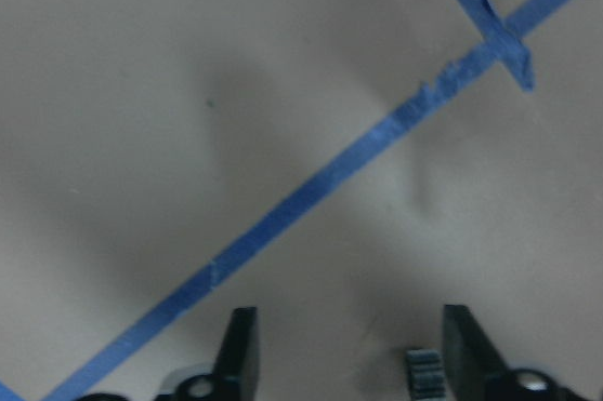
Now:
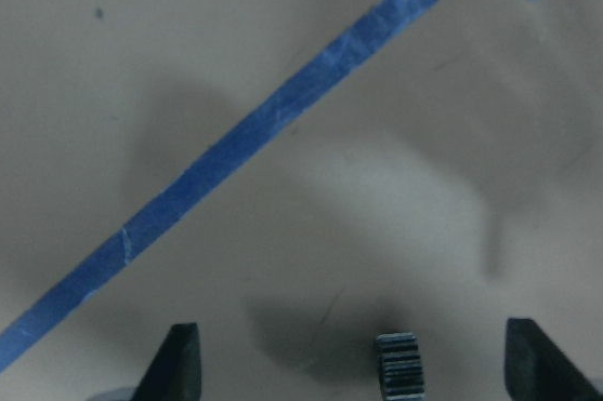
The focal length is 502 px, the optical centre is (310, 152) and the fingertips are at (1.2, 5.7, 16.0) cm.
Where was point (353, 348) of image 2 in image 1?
[388, 361]
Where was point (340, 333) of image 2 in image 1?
[377, 348]
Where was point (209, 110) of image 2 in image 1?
[282, 172]
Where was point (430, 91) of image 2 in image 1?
[451, 158]
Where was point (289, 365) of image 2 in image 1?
[335, 376]
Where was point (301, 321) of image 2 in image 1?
[346, 338]
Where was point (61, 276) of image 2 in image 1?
[159, 298]
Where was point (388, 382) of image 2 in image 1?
[416, 388]
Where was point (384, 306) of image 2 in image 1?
[413, 325]
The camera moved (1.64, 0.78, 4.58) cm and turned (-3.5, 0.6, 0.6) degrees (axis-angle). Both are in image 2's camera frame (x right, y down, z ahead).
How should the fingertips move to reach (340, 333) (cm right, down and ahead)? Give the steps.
Match in image 1: (377, 348)
Lens distortion: small
With the camera's turn undone = (377, 348) rotated by (3.5, -0.6, -0.6) degrees = (372, 313)
Disparity in x = 372 − 340 = 32 px
Pixels from centre = 372 − 310 = 62 px
Depth = (focal length × move right − pixels from centre × move ahead) ÷ disparity = (502 × 1.64 − 62 × 4.58) ÷ 32 = (823.28 − 283.96) ÷ 32 = 539.32 ÷ 32 = 16.9 cm
Right of the camera = (x − centre x) × depth ÷ focal length = (340 − 310) × 16.9 ÷ 502 = 1.0 cm
Down from the camera = (y − centre y) × depth ÷ focal length = (333 − 152) × 16.9 ÷ 502 = 6.1 cm
Offset = (right, down, depth) − fingertips = (1.0, 6.1, 16.9) − (1.2, 5.7, 16.0) = (-0.2, 0.4, 0.9) cm
Is that point where the fingertips would close? maybe
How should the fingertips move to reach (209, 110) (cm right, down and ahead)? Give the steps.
Match in image 1: (282, 172)
Lens distortion: small
With the camera's turn undone = (282, 172) rotated by (3.5, -0.6, -0.6) degrees = (277, 142)
Disparity in x = 277 − 209 = 68 px
Pixels from centre = 277 − 310 = -33 px
Depth = (focal length × move right − pixels from centre × move ahead) ÷ disparity = (502 × 1.64 − (-33) × 4.58) ÷ 68 = (823.28 − (-151.14)) ÷ 68 = 974.42 ÷ 68 = 14.3 cm
Right of the camera = (x − centre x) × depth ÷ focal length = (209 − 310) × 14.3 ÷ 502 = -2.9 cm
Down from the camera = (y − centre y) × depth ÷ focal length = (110 − 152) × 14.3 ÷ 502 = -1.2 cm
Offset = (right, down, depth) − fingertips = (-2.9, -1.2, 14.3) − (1.2, 5.7, 16.0) = (-4.1, -6.9, -1.7) cm
Is that point where the fingertips would close? no
